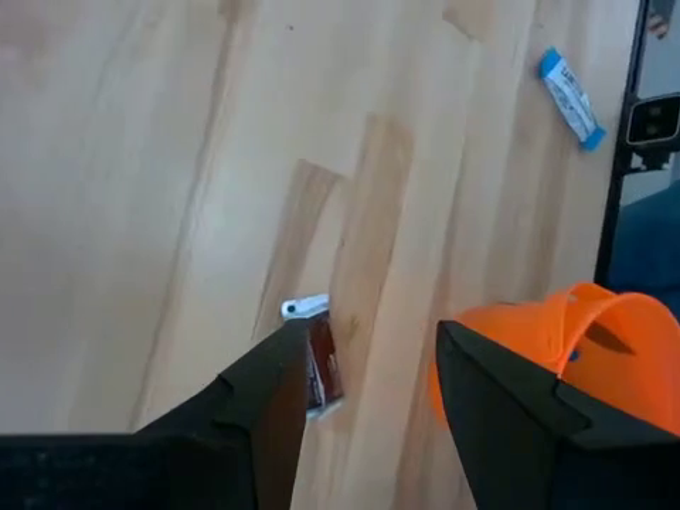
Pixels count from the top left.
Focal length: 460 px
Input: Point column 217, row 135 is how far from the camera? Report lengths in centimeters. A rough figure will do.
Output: The depth is 27 centimeters.
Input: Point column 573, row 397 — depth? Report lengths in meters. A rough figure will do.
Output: 0.07 meters, roughly.
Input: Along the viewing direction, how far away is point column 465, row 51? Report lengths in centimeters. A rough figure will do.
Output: It's roughly 36 centimeters from the lens.
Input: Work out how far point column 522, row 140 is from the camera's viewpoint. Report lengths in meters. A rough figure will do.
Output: The camera is 0.39 meters from point column 522, row 140.
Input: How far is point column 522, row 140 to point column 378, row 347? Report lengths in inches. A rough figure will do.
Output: I get 8 inches.
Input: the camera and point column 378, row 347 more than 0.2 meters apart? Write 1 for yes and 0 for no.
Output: 1
